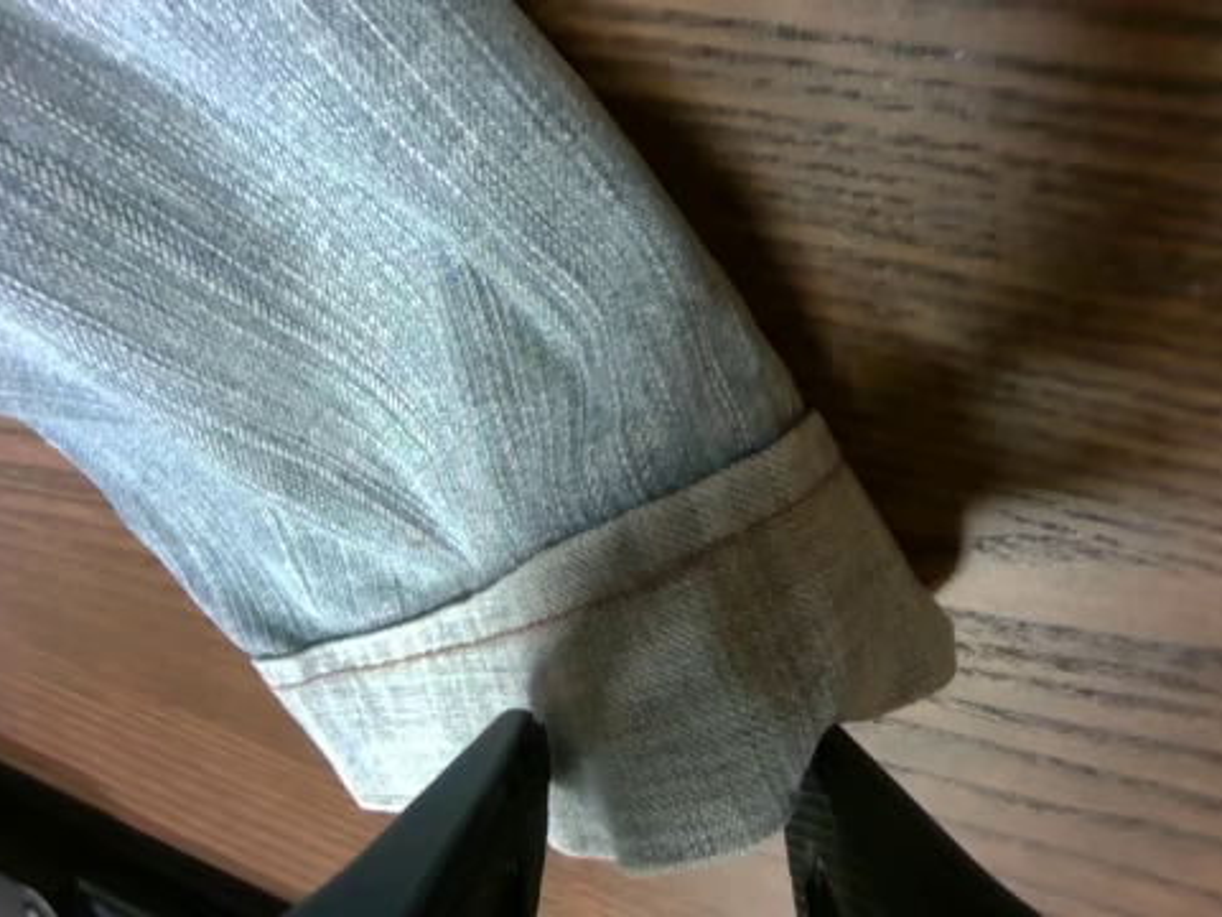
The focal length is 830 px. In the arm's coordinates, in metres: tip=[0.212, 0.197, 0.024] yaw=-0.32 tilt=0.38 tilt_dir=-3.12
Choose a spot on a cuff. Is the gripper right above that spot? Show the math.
Cuff: at (724, 625)
Going straight down, the gripper lands at: (665, 746)
Error right in the image: about 0.003 m
Error up in the image: about 0.012 m
Image right, in the arm's axes = (cos(yaw), sin(yaw)) = (cos(-0.32), sin(-0.32)) = (0.949, -0.315)
Image up, in the arm's axes = (-sin(yaw), cos(yaw)) = (0.315, 0.949)
Move = error right * image right + error up * image up = 0.003 * (0.949, -0.315) + 0.012 * (0.315, 0.949) = (0.007, 0.010) m
Goal = tip + move = (0.212, 0.197) + (0.007, 0.010) = (0.219, 0.207) m
Length of the move = sqrt(0.007^2 + 0.010^2) = 0.012 m
Lined up (within 0.02 m)? 0.012 < 0.02, so yes
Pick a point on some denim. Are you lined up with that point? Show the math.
Denim: at (276, 243)
Going straight down, the gripper lands at: (665, 746)
Error right in the image: about -0.061 m
Error up in the image: about 0.047 m
Image right, in the arm's axes = (cos(yaw), sin(yaw)) = (cos(-0.32), sin(-0.32)) = (0.949, -0.315)
Image up, in the arm's axes = (-sin(yaw), cos(yaw)) = (0.315, 0.949)
Move = error right * image right + error up * image up = -0.061 * (0.949, -0.315) + 0.047 * (0.315, 0.949) = (-0.043, 0.064) m
Goal = tip + move = (0.212, 0.197) + (-0.043, 0.064) = (0.169, 0.261) m
Length of the move = sqrt((-0.043)^2 + 0.064^2) = 0.077 m
Lined up (within 0.02 m)? 0.077 >= 0.02, so no
